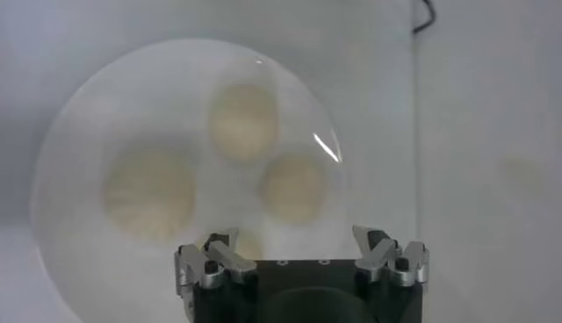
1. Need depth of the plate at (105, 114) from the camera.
about 26.2 cm
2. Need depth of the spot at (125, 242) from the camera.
about 26.9 cm
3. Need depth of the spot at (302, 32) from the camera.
about 39.9 cm
